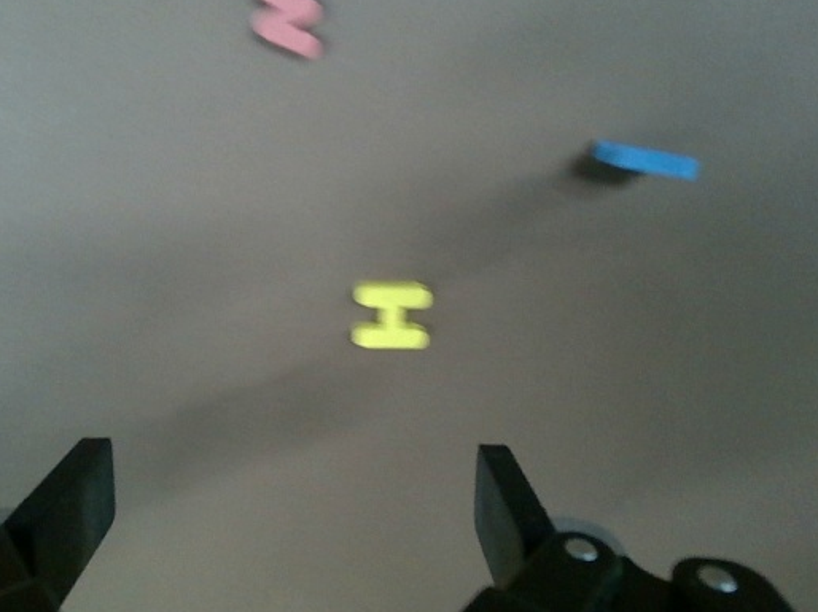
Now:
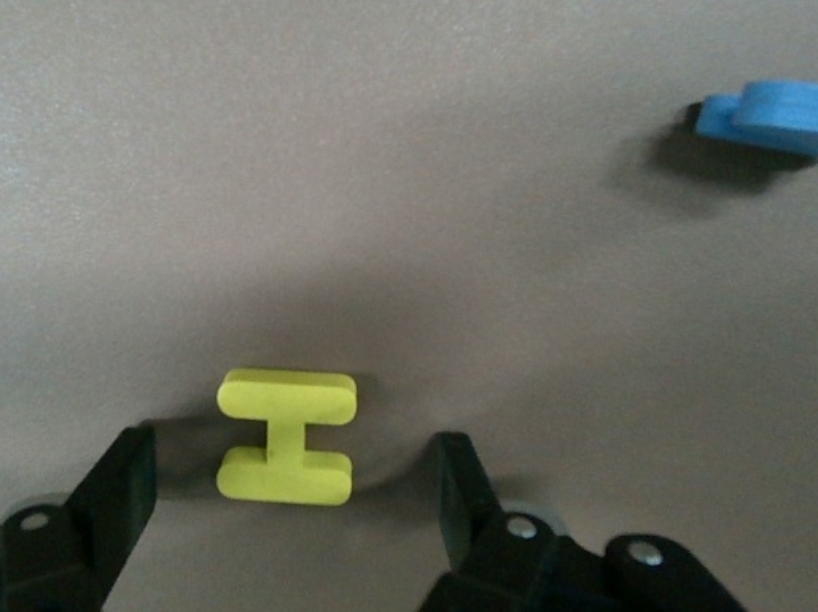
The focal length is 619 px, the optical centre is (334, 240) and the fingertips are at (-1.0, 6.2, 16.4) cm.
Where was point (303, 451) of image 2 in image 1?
[401, 322]
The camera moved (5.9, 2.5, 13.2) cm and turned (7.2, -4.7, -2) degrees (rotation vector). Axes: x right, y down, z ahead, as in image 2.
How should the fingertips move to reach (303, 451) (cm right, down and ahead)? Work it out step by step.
Same point in image 1: (401, 322)
Lens distortion: small
With the camera's turn undone = (401, 322) rotated by (-7.2, 4.7, 2) degrees = (451, 408)
Shift in x = 451 − 303 = 148 px
Pixels from centre = 451 − 334 = 117 px
Depth = (focal length × move right − pixels from centre × move ahead) / shift = (619 × 5.9 − 117 × 13.2) / 148 = (3652.1 − 1544.4) / 148 = 2107.7 / 148 = 14.2 cm
Right of the camera = (x − centre x) × depth / focal length = (303 − 334) × 14.2 / 619 = -0.7 cm
Down from the camera = (y − centre y) × depth / focal length = (451 − 240) × 14.2 / 619 = 4.8 cm
From the fingertips = (right, down, depth) − fingertips = (-0.7, 4.8, 14.2) − (-1.0, 6.2, 16.4) = (0.3, -1.4, -2.2) cm
Between the fingers? maybe
